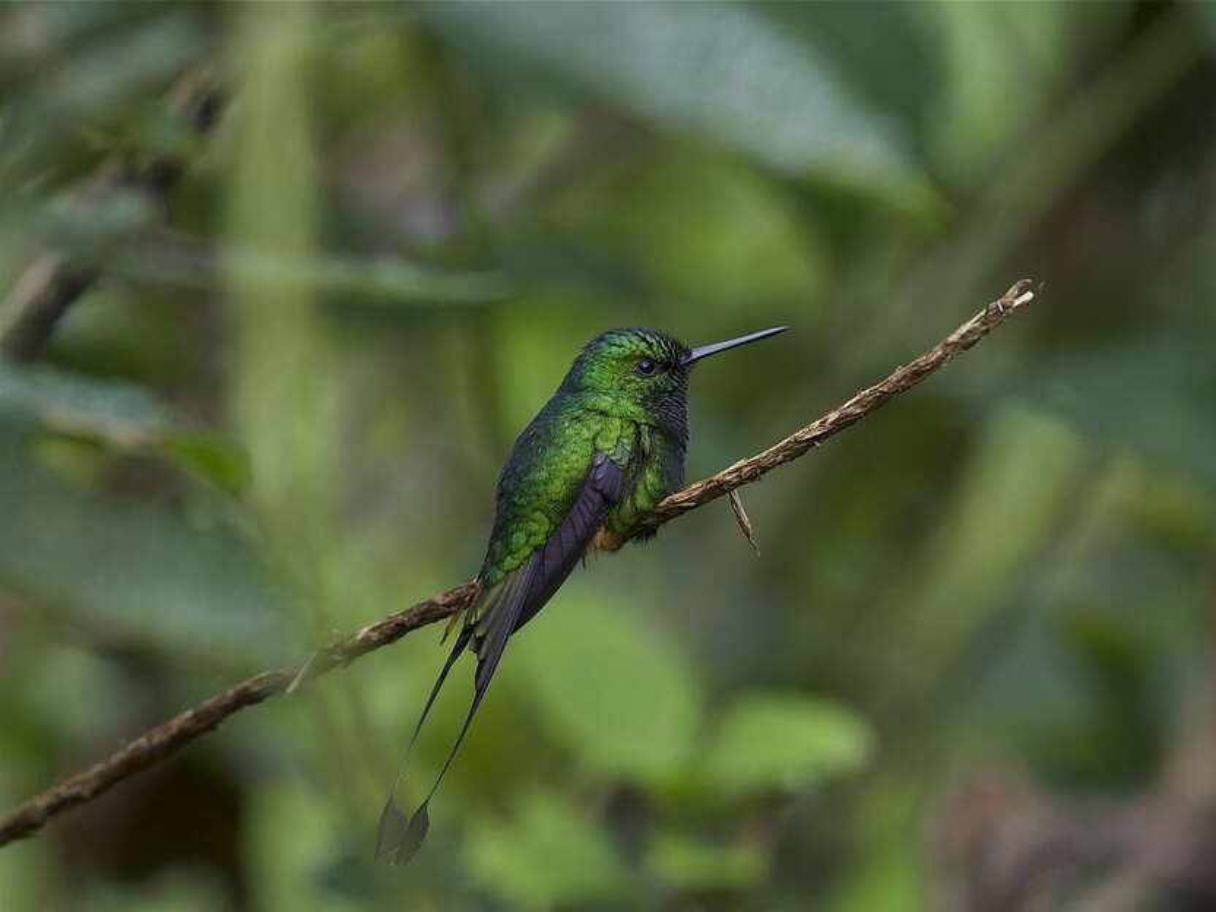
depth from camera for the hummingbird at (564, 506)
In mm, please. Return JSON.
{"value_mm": 405}
